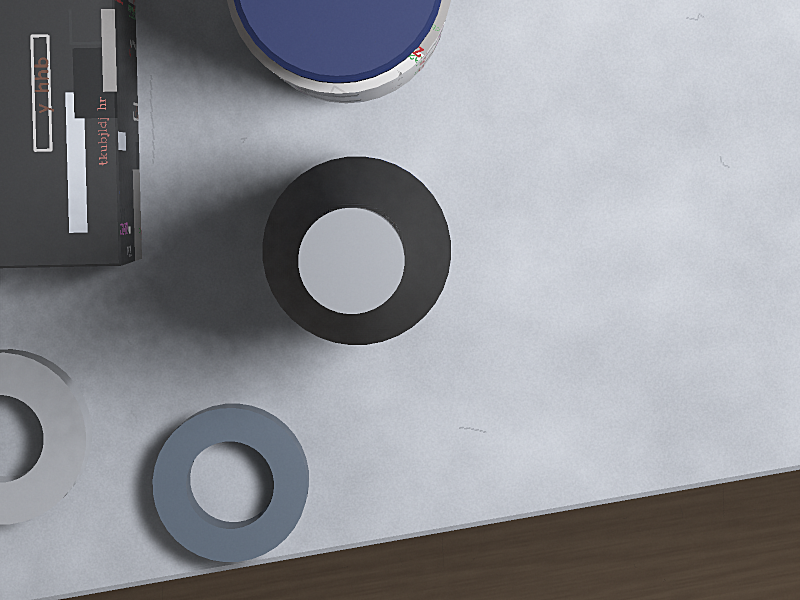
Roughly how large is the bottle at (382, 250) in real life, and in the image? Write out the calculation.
Real size: about 5.9 cm
Opposite edges: (262, 250), (450, 250)
Size in pixels = 450 - 262 = 188 px
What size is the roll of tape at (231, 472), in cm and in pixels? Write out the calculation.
Real size: about 5.7 cm
Opposite edges: (231, 404), (231, 561)
Size in pixels = 561 - 404 = 157 px
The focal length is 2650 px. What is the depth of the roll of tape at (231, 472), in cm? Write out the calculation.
Depth = focal length * real size / size in pixels = 2650 * 5.7 / 157 = 96.2 cm
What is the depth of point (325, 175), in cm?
82.9
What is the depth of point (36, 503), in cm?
96.5
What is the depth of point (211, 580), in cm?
179.3
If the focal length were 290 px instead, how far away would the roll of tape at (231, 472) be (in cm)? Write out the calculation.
Depth = focal length * real size / size in pixels = 290 * 5.7 / 157 = 10.5 cm
